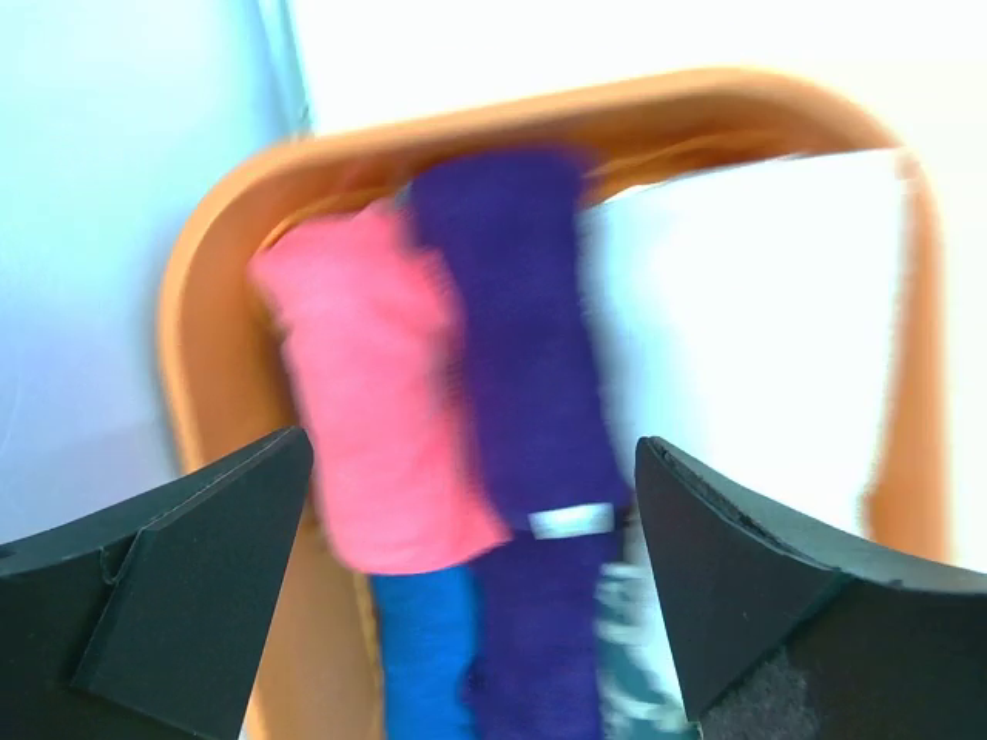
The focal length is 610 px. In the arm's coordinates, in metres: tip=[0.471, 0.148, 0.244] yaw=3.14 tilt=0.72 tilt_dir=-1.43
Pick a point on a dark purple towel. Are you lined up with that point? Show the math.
Dark purple towel: pixel (498, 211)
Going straight down, the gripper lands at: (510, 381)
Offset right in the picture ≈ -0.005 m
Offset up in the picture ≈ 0.065 m
Picture right, in the arm's axes = (cos(yaw), sin(yaw)) = (cos(3.14), sin(3.14)) = (-1.000, 0.002)
Picture up, in the arm's axes = (-sin(yaw), cos(yaw)) = (-0.002, -1.000)
Move = offset right * picture right + offset up * picture up = -0.005 * (-1.000, 0.002) + 0.065 * (-0.002, -1.000) = (0.005, -0.065) m
Goal = tip + move = (0.471, 0.148) + (0.005, -0.065) = (0.476, 0.083) m
Distance to move = sqrt(0.005^2 + (-0.065)^2) = 0.065 m
Lined up (within 0.02 m)? 0.065 >= 0.02, so no
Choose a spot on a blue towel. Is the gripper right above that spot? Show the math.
Blue towel: pixel (426, 609)
Going straight down, the gripper lands at: (510, 381)
Offset right in the picture ≈ -0.053 m
Offset up in the picture ≈ -0.142 m
Picture right, in the arm's axes = (cos(yaw), sin(yaw)) = (cos(3.14), sin(3.14)) = (-1.000, 0.002)
Picture up, in the arm's axes = (-sin(yaw), cos(yaw)) = (-0.002, -1.000)
Move = offset right * picture right + offset up * picture up = -0.053 * (-1.000, 0.002) + (-0.142) * (-0.002, -1.000) = (0.053, 0.142) m
Goal = tip + move = (0.471, 0.148) + (0.053, 0.142) = (0.524, 0.290) m
Distance to move = sqrt(0.053^2 + 0.142^2) = 0.152 m
Lined up (within 0.02 m)? 0.152 >= 0.02, so no
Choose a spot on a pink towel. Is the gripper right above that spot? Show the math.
Pink towel: pixel (361, 304)
Going straight down, the gripper lands at: (510, 381)
Offset right in the picture ≈ -0.058 m
Offset up in the picture ≈ 0.030 m
Picture right, in the arm's axes = (cos(yaw), sin(yaw)) = (cos(3.14), sin(3.14)) = (-1.000, 0.002)
Picture up, in the arm's axes = (-sin(yaw), cos(yaw)) = (-0.002, -1.000)
Move = offset right * picture right + offset up * picture up = -0.058 * (-1.000, 0.002) + 0.030 * (-0.002, -1.000) = (0.058, -0.030) m
Goal = tip + move = (0.471, 0.148) + (0.058, -0.030) = (0.529, 0.118) m
Distance to move = sqrt(0.058^2 + (-0.030)^2) = 0.065 m
Lined up (within 0.02 m)? 0.065 >= 0.02, so no
